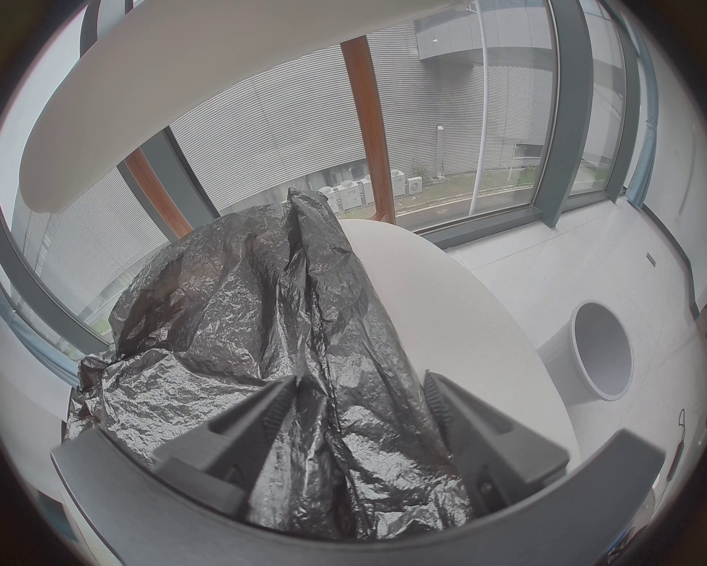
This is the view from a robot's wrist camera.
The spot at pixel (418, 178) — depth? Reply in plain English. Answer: In camera coordinates, the spot at pixel (418, 178) has a depth of 0.571 m.
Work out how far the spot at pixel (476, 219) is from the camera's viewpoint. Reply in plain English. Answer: The distance from the camera to the spot at pixel (476, 219) comes out to 0.727 m.
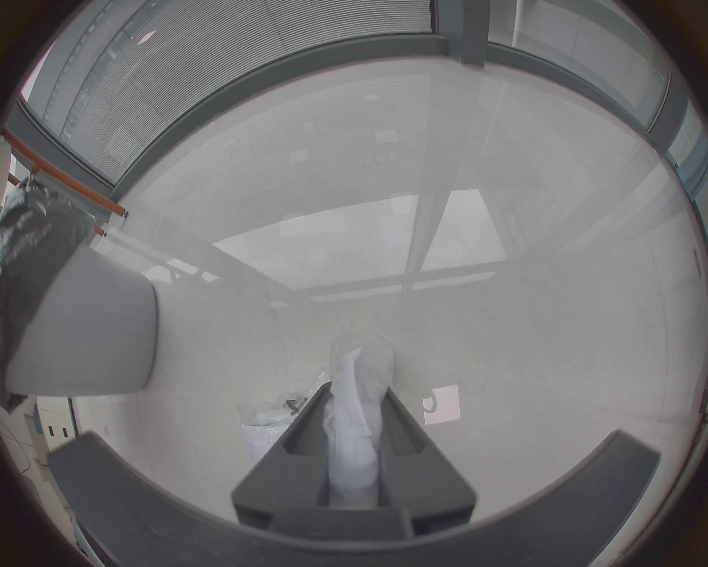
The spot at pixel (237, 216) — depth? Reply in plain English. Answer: In camera coordinates, the spot at pixel (237, 216) has a depth of 0.196 m.
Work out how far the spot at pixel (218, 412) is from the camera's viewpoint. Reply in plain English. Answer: The distance from the camera to the spot at pixel (218, 412) comes out to 0.143 m.
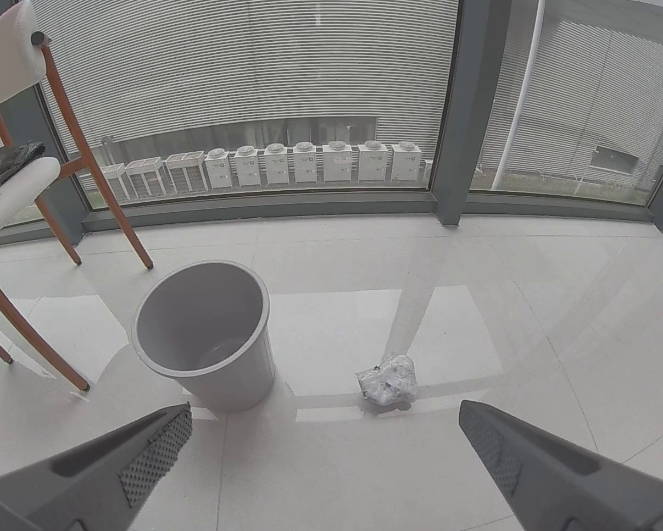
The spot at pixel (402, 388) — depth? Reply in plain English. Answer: In camera coordinates, the spot at pixel (402, 388) has a depth of 0.541 m.
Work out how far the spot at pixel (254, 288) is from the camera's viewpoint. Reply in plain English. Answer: The distance from the camera to the spot at pixel (254, 288) comes out to 0.484 m.
